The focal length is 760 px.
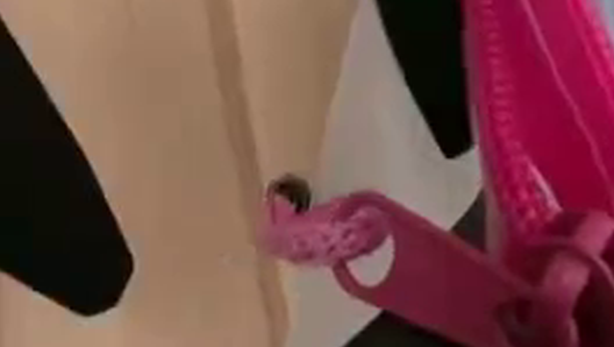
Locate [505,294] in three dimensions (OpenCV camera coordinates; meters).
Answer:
(0.018, 0.011, 0.069)

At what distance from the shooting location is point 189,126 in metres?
0.222

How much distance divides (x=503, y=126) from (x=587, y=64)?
10 mm

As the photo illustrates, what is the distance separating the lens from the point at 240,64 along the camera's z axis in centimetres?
22.2

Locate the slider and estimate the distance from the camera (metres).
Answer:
(594, 268), 0.062 metres

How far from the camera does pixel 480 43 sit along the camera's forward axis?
0.074 metres

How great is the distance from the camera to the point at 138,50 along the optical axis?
0.221 meters

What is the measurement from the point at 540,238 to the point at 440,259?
0.010 m

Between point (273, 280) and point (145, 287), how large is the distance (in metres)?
0.034

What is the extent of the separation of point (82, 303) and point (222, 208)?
124 mm

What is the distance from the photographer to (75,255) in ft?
0.312

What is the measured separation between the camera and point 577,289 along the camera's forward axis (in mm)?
62

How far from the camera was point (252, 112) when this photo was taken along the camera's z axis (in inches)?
8.77

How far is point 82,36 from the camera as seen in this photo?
0.725ft

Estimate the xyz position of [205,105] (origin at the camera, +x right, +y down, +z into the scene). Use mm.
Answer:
(-28, -20, 222)

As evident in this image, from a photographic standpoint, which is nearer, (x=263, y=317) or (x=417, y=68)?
(x=417, y=68)

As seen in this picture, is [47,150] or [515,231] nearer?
[515,231]

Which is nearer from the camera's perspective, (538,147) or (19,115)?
(538,147)
